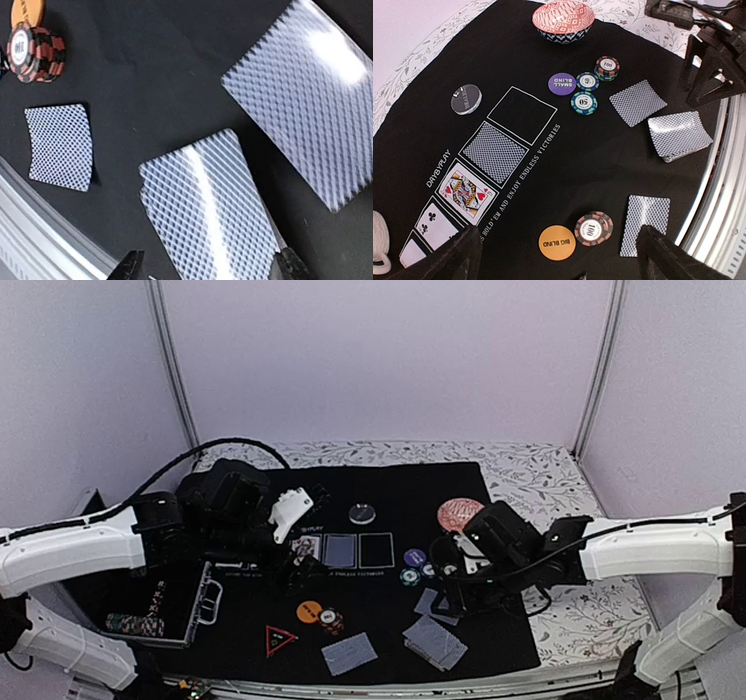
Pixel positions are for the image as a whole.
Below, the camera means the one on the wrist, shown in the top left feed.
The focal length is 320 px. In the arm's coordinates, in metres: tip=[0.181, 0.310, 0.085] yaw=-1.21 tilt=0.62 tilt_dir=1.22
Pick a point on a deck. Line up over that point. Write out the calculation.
Deck: at (199, 215)
Going straight down, the gripper lands at: (266, 204)
Offset right in the picture: about -0.035 m
Offset up in the picture: about -0.009 m
Picture right, in the arm's axes = (cos(yaw), sin(yaw)) = (cos(-1.21), sin(-1.21)) = (0.353, -0.936)
Picture up, in the arm's axes = (-sin(yaw), cos(yaw)) = (0.936, 0.353)
Move = offset right * picture right + offset up * picture up = -0.035 * (0.353, -0.936) + (-0.009) * (0.936, 0.353) = (-0.021, 0.030) m
Target = tip + move = (0.181, 0.310) + (-0.021, 0.030) = (0.160, 0.340) m
Length of the move = sqrt((-0.021)^2 + 0.030^2) = 0.037 m
Lined up to begin with (within 0.02 m)? 0.037 >= 0.02, so no
